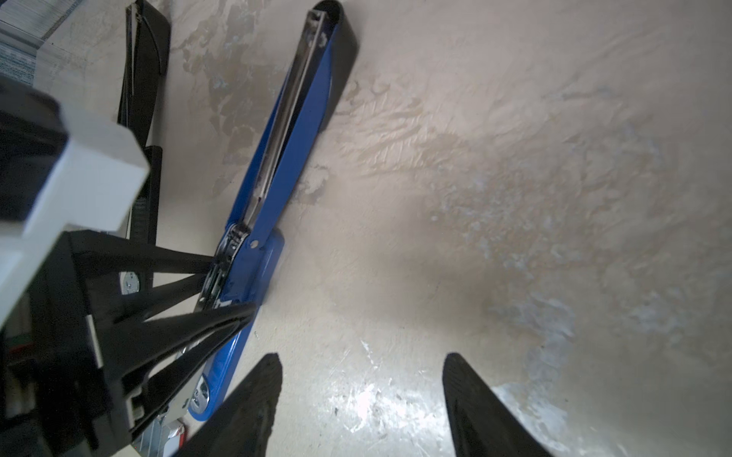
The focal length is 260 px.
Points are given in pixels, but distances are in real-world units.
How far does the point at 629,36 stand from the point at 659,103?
3.0cm

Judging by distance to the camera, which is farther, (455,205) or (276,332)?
(276,332)

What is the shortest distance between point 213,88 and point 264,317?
0.648 ft

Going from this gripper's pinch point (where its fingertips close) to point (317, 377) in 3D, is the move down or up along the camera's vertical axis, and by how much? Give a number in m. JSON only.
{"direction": "down", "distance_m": 0.040}

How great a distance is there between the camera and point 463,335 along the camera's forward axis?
5.04 inches

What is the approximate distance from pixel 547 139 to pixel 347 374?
6.19 inches

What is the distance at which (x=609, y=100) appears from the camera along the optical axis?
0.110 meters

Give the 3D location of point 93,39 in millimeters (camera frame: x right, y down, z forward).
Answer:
(-394, -256, 376)

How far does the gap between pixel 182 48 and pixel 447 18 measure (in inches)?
10.65

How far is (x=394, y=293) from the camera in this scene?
0.476 feet

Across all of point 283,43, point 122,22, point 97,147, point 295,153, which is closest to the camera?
point 97,147

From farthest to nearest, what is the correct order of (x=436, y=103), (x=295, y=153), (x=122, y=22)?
1. (x=122, y=22)
2. (x=295, y=153)
3. (x=436, y=103)

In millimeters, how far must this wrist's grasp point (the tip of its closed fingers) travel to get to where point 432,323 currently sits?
55

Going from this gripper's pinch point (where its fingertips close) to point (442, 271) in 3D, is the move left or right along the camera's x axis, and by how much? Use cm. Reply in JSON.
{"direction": "right", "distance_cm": 4.3}

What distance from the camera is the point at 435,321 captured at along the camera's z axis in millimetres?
134

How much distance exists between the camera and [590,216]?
110 mm

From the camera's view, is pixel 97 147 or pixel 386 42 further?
pixel 386 42

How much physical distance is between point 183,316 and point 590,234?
0.192 meters

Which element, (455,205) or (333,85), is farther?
(333,85)

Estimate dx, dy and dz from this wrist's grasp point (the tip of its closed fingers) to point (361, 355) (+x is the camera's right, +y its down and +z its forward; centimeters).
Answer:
(0.1, 2.1, 5.7)

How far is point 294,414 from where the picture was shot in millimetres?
168

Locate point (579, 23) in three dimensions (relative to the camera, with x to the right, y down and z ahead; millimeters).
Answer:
(99, -86, 117)

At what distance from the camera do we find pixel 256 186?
163 millimetres

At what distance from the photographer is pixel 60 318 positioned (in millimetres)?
101

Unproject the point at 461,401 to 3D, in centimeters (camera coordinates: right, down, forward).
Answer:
(3.1, 5.1, 8.0)

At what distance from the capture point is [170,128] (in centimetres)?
26.2
